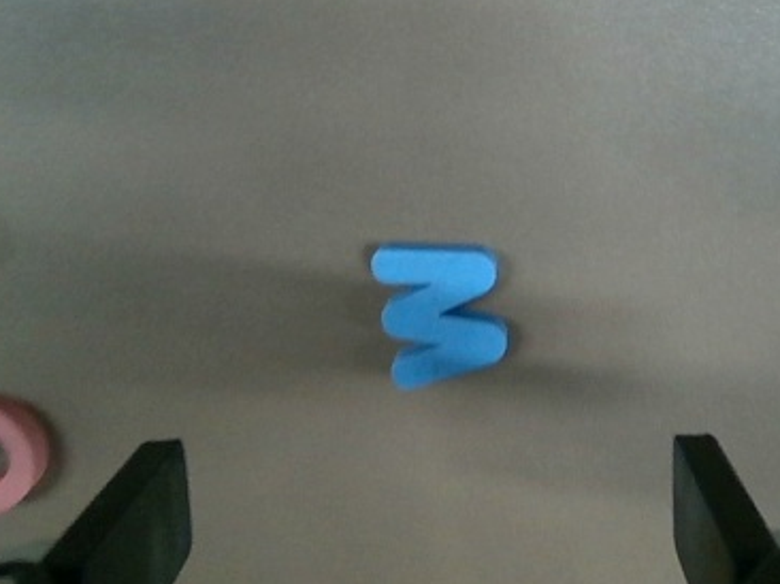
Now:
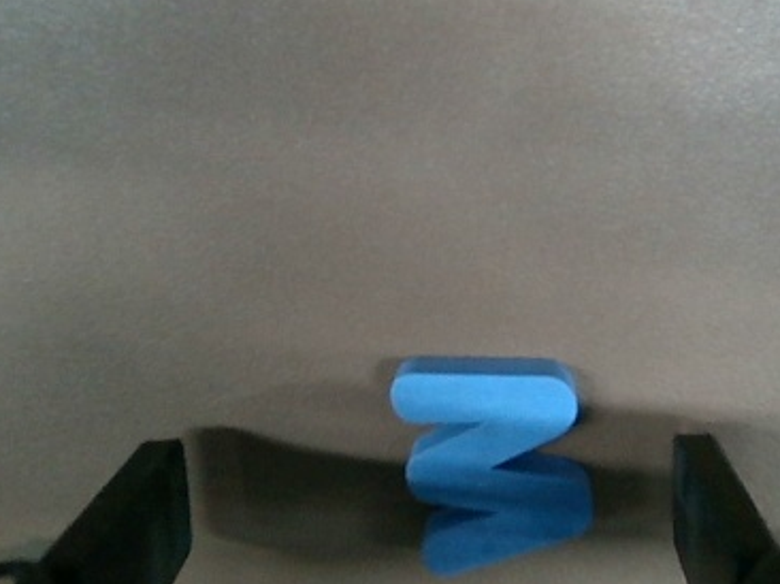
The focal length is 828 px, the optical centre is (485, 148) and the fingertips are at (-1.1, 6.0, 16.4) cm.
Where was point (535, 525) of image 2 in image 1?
[468, 354]
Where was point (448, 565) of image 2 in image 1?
[407, 381]
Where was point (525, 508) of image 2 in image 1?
[461, 342]
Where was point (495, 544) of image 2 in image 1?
[440, 367]
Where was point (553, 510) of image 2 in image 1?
[480, 344]
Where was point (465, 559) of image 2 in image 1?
[419, 377]
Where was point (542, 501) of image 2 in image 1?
[473, 338]
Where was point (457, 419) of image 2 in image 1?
[415, 281]
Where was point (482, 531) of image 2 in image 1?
[431, 358]
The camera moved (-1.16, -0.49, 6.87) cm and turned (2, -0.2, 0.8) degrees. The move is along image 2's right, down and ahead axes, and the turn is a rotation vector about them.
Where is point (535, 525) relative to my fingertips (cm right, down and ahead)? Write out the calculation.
Same point in image 1: (468, 354)
Lens distortion: small
Corrected for the turn = (468, 354) rotated by (-2, 0.2, -0.8) degrees = (474, 385)
Disparity in y = 385 - 525 = -140 px
Pixels from centre = 385 - 148 = 237 px
Depth = (focal length × move down - pixels from centre × move ahead) / disparity = (828 × (-0.49) - 237 × 6.87) / (-140) = (-405.72 - 1628.19) / (-140) = -2033.91 / (-140) = 14.5 cm
Right of the camera = (x - centre x) × depth / focal length = (535 - 485) × 14.5 / 828 = 0.9 cm
Down from the camera = (y - centre y) × depth / focal length = (525 - 148) × 14.5 / 828 = 6.6 cm
Offset = (right, down, depth) - fingertips = (0.9, 6.6, 14.5) - (-1.1, 6.0, 16.4) = (2.0, 0.6, -1.9) cm
Would the fingertips close on that exact spot? yes
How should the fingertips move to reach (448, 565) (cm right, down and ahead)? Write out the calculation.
Same point in image 1: (407, 381)
Lens distortion: small
Corrected for the turn = (407, 381) rotated by (-2, 0.2, -0.8) degrees = (413, 413)
Disparity in y = 413 - 565 = -152 px
Pixels from centre = 413 - 148 = 265 px
Depth = (focal length × move down - pixels from centre × move ahead) / disparity = (828 × (-0.49) - 265 × 6.87) / (-152) = (-405.72 - 1820.55) / (-152) = -2226.27 / (-152) = 14.6 cm
Right of the camera = (x - centre x) × depth / focal length = (448 - 485) × 14.6 / 828 = -0.7 cm
Down from the camera = (y - centre y) × depth / focal length = (565 - 148) × 14.6 / 828 = 7.4 cm
Offset = (right, down, depth) - fingertips = (-0.7, 7.4, 14.6) - (-1.1, 6.0, 16.4) = (0.4, 1.4, -1.8) cm
Would the fingertips close on that exact spot? maybe
